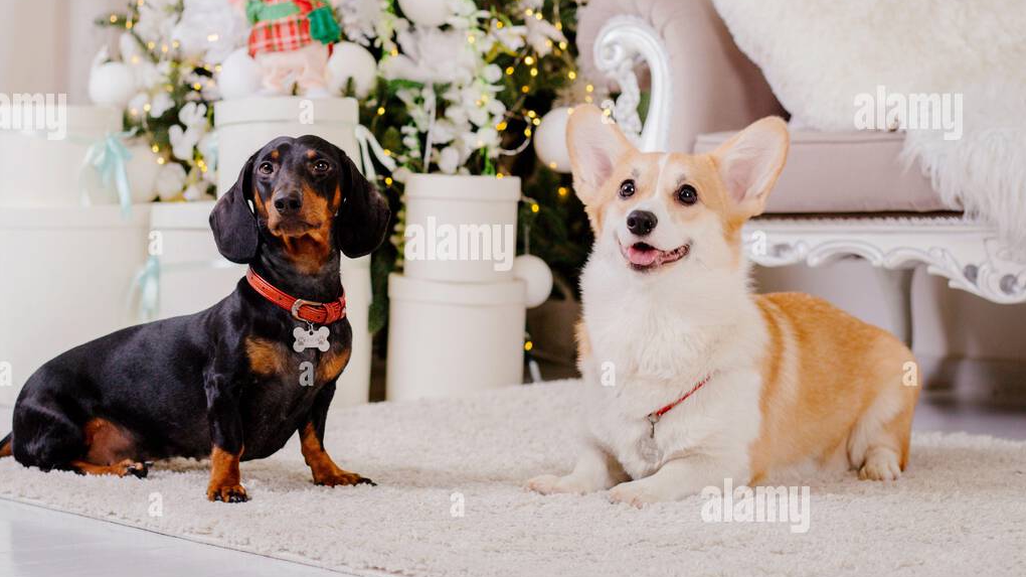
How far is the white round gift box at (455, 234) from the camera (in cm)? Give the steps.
Endpoints: (404, 227), (517, 227)
Real size ≈ 26.9 cm
Size in the image = 517 - 404 = 113 px
Focal length ≈ 1480 px
Distance = focal length · real size / size in the image = 1480 · 26.9 / 113 = 352.3 cm
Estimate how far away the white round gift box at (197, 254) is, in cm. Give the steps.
Endpoints: (191, 202), (191, 313)
Real size ≈ 25.8 cm
Size in the image = 313 - 202 = 111 px
Distance = focal length · real size / size in the image = 1480 · 25.8 / 111 = 344.0 cm
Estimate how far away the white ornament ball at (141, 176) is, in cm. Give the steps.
Endpoints: (139, 142), (146, 203)
Real size ≈ 15.3 cm
Size in the image = √((146 - 139)² + (203 - 142)²) = 61 px
Distance = focal length · real size / size in the image = 1480 · 15.3 / 61 = 371.2 cm
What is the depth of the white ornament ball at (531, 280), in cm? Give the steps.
Endpoints: (521, 255), (541, 305)
Real size ≈ 13.9 cm
Size in the image = √((541 - 521)² + (305 - 255)²) = 54 px
Distance = focal length · real size / size in the image = 1480 · 13.9 / 54 = 381.0 cm
